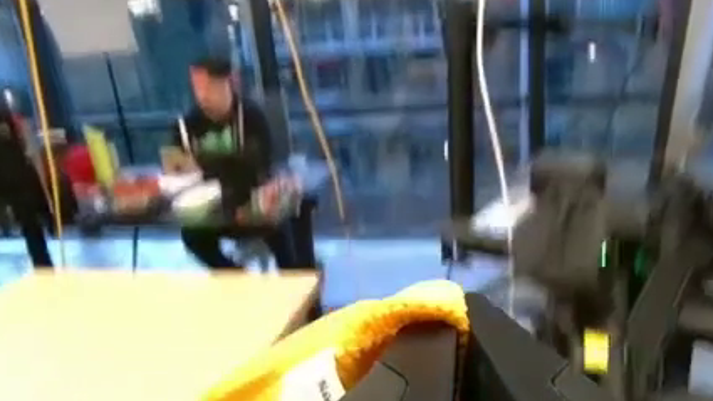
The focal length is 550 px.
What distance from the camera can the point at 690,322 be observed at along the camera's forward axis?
2.474 feet

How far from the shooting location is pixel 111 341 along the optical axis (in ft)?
3.245

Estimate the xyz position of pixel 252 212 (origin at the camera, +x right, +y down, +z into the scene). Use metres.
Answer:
(-0.359, 0.043, 1.920)

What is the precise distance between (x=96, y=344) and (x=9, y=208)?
1.376 metres

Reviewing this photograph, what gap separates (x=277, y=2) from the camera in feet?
10.688

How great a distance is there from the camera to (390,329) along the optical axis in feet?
0.299

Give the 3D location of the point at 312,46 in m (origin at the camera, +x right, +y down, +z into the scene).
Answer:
(-0.255, -0.920, 3.313)

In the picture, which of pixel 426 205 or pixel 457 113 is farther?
pixel 426 205

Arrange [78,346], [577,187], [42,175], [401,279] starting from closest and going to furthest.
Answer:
[577,187], [78,346], [42,175], [401,279]

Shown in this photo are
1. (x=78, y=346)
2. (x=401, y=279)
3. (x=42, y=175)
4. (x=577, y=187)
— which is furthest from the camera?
(x=401, y=279)

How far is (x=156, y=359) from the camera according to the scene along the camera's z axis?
907 mm

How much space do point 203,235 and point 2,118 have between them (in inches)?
31.75

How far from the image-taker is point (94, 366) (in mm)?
915

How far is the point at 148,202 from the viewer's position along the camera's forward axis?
210.0 cm

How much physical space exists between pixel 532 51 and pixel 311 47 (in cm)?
129.2

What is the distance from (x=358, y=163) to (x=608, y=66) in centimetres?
154.3

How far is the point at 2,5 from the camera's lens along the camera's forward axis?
141.16 inches

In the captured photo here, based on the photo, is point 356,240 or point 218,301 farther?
point 356,240

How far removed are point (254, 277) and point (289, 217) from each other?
752mm

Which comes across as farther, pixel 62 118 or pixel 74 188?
pixel 62 118

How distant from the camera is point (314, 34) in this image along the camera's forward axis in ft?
10.799

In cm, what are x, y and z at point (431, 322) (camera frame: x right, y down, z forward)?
(1.2, 2.0, 8.7)

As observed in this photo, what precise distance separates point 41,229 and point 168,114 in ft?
5.096
